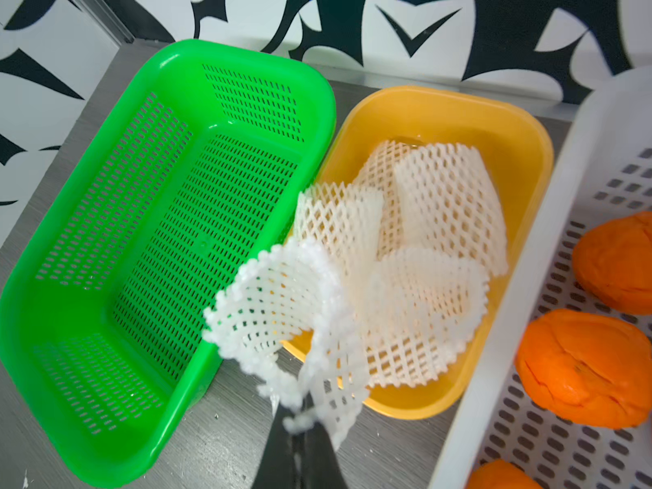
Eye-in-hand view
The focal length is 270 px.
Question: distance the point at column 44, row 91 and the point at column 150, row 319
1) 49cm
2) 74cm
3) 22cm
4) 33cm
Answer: 1)

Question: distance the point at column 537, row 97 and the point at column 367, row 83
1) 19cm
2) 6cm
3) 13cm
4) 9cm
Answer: 1)

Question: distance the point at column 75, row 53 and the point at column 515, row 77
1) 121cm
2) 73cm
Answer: 2)

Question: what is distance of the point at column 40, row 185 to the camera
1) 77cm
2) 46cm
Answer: 2)

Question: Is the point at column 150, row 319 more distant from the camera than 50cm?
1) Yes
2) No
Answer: 2)

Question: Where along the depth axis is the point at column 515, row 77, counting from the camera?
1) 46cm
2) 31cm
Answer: 2)

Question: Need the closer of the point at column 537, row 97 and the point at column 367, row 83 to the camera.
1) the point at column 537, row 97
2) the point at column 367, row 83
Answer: 1)

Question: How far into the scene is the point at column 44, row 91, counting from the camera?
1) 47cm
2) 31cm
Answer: 1)

